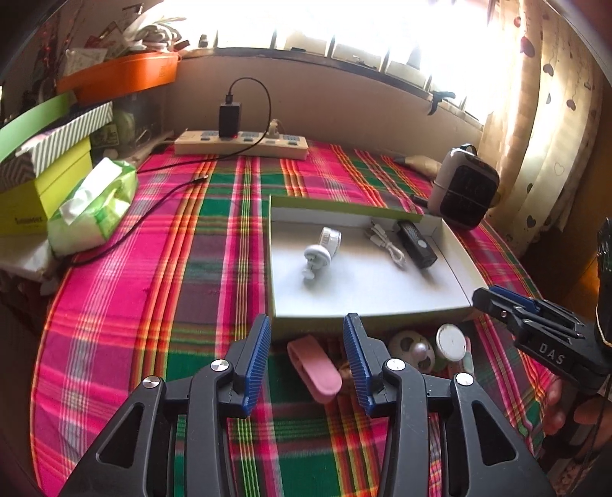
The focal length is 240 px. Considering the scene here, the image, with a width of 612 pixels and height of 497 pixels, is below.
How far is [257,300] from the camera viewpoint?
7.63 inches

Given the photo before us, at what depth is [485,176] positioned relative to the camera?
285 millimetres

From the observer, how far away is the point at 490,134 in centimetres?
41.8

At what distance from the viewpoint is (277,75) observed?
0.423 meters

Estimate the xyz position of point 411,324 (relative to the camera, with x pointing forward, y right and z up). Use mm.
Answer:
(181, 89, -54)

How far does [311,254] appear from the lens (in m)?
0.213

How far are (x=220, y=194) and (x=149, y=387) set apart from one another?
0.893 feet

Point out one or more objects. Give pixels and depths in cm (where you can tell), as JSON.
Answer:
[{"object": "black charger", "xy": [230, 119], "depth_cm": 35.6}, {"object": "white disc", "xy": [451, 337], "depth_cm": 16.4}, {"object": "ball", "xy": [411, 346], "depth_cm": 16.4}, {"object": "coiled white cable", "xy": [388, 249]}, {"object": "pink clip", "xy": [316, 367], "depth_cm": 14.2}, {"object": "white clip-like gadget", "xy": [319, 252], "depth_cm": 21.0}]

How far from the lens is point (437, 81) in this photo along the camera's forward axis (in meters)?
0.432

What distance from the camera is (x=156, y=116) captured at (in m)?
0.391

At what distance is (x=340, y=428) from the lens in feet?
0.432

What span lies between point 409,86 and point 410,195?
33.4cm

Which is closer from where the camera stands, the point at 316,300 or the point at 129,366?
the point at 129,366

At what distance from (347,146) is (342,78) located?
0.181 metres

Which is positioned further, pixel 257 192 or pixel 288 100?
pixel 288 100

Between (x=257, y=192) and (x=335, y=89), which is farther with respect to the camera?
(x=335, y=89)

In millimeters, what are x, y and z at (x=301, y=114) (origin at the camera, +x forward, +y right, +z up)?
(497, -10, 355)

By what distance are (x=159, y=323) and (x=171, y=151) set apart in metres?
0.367
